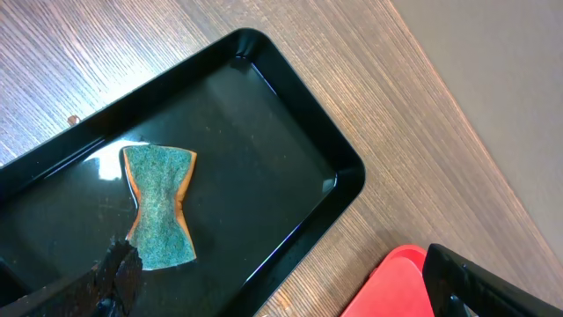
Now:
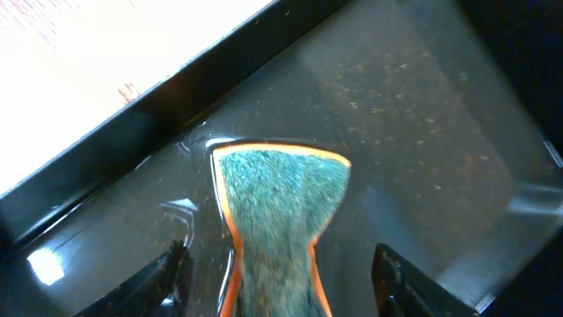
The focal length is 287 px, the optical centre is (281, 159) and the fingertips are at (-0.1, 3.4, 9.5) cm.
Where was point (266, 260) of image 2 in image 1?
[148, 194]
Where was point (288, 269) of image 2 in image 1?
[159, 199]
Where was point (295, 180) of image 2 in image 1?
[164, 159]
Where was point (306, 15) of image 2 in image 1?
[174, 84]
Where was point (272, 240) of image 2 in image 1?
[151, 185]
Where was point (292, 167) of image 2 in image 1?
[163, 153]
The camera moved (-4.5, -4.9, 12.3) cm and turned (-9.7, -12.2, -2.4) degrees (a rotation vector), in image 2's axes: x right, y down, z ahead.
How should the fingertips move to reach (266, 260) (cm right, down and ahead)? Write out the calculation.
Match in image 1: (148, 194)
Lens distortion: small
Without the rotation = (148, 194) rotated by (9.7, 12.2, 2.4) degrees = (217, 140)
Parallax in y = 140 - 260 = -120 px
Pixels from centre = 140 - 159 = -19 px
Depth = (focal length * move down - pixels from centre * move ahead) / parallax = (287 * (-4.9) - (-19) * 12.3) / (-120) = (-1406.3 - (-233.7)) / (-120) = -1172.6 / (-120) = 9.8 cm
Right of the camera = (x - centre x) * depth / focal length = (266 - 281) * 9.8 / 287 = -0.5 cm
Down from the camera = (y - centre y) * depth / focal length = (260 - 159) * 9.8 / 287 = 3.4 cm
Offset = (right, down, depth) - fingertips = (-0.5, 3.4, 9.8) - (-0.1, 3.4, 9.5) = (-0.4, 0.0, 0.3) cm
Between the fingers? yes
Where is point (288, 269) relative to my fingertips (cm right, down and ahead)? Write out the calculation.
Match in image 1: (159, 199)
Lens distortion: small
Without the rotation = (159, 199) rotated by (9.7, 12.2, 2.4) degrees = (226, 145)
Parallax in y = 145 - 269 = -124 px
Pixels from centre = 145 - 159 = -14 px
Depth = (focal length * move down - pixels from centre * move ahead) / parallax = (287 * (-4.9) - (-14) * 12.3) / (-124) = (-1406.3 - (-172.2)) / (-124) = -1234.1 / (-124) = 10.0 cm
Right of the camera = (x - centre x) * depth / focal length = (288 - 281) * 10.0 / 287 = 0.2 cm
Down from the camera = (y - centre y) * depth / focal length = (269 - 159) * 10.0 / 287 = 3.8 cm
Offset = (right, down, depth) - fingertips = (0.2, 3.8, 10.0) - (-0.1, 3.4, 9.5) = (0.3, 0.4, 0.5) cm
Between the fingers? yes
